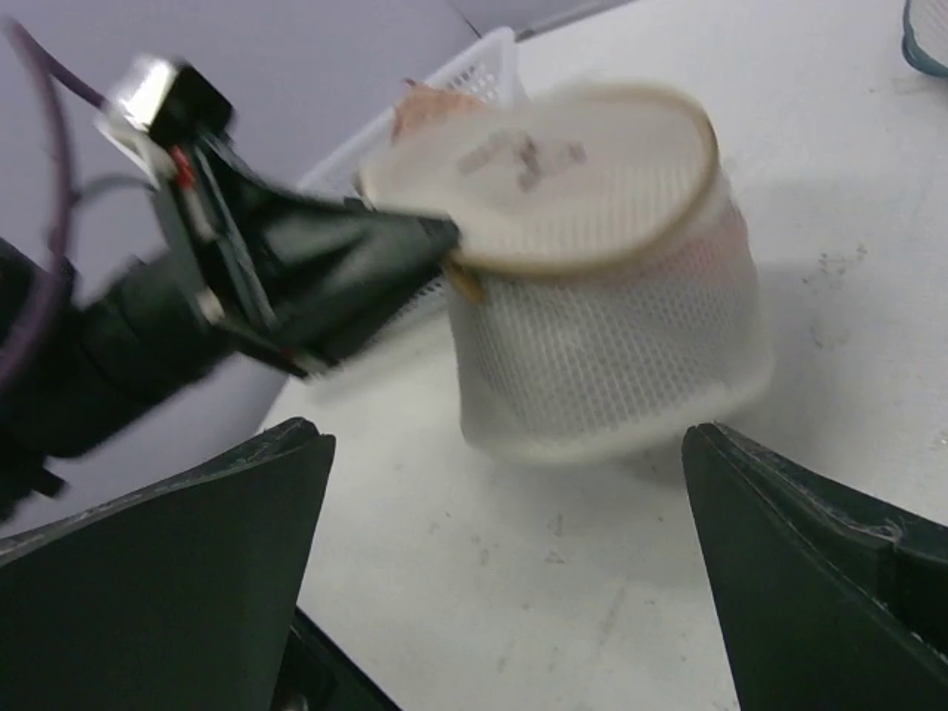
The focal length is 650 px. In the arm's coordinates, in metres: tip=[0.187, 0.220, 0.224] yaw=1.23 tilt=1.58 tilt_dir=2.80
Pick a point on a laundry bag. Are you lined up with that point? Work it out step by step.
Laundry bag: pixel (606, 307)
Spot straight below the gripper: (833, 650)
Offset right in the image: about -0.010 m
Offset up in the image: about 0.105 m
Image right, in the arm's axes = (cos(yaw), sin(yaw)) = (cos(1.23), sin(1.23)) = (0.334, 0.942)
Image up, in the arm's axes = (-sin(yaw), cos(yaw)) = (-0.942, 0.334)
Move = offset right * image right + offset up * image up = -0.010 * (0.334, 0.942) + 0.105 * (-0.942, 0.334) = (-0.102, 0.026) m
Target = tip + move = (0.187, 0.220) + (-0.102, 0.026) = (0.085, 0.246) m
Length of the move = sqrt((-0.102)^2 + 0.026^2) = 0.105 m
Lined up (within 0.02 m)? 0.105 >= 0.02, so no
